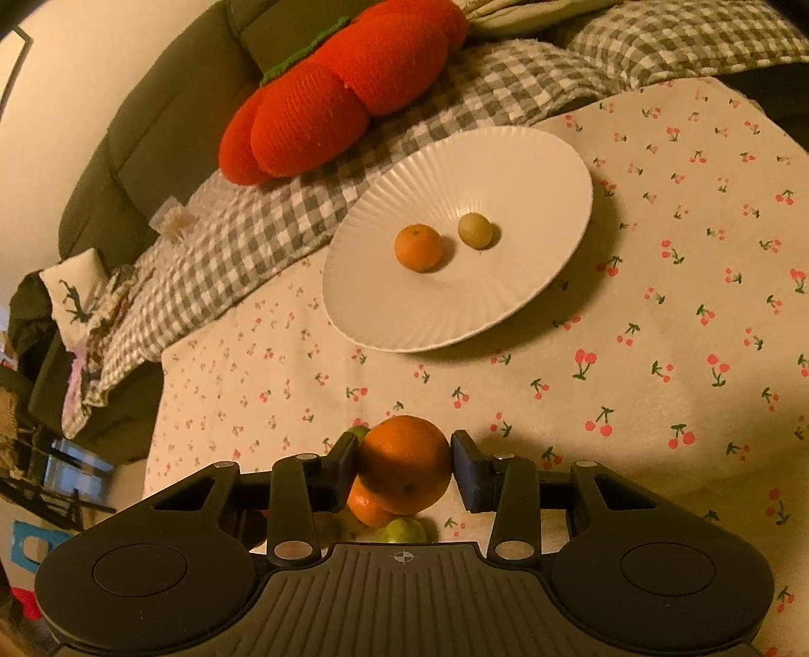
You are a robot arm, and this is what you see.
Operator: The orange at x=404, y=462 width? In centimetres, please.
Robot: About 3.3 cm
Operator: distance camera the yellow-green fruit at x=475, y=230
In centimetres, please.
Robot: About 25.6 cm
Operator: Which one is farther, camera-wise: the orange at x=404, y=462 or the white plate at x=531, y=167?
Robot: The white plate
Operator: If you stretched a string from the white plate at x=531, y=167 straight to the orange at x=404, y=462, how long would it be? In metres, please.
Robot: About 0.230 m
